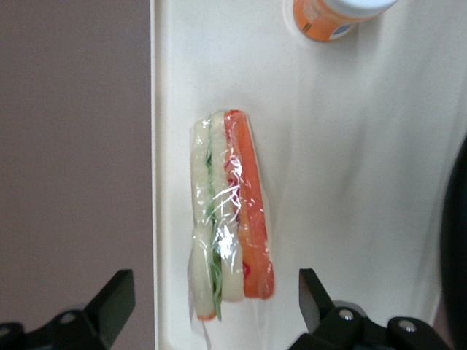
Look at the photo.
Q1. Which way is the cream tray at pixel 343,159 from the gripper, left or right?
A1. right

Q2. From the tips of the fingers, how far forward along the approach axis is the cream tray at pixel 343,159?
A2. 9 cm

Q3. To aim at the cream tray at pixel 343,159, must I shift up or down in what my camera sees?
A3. up

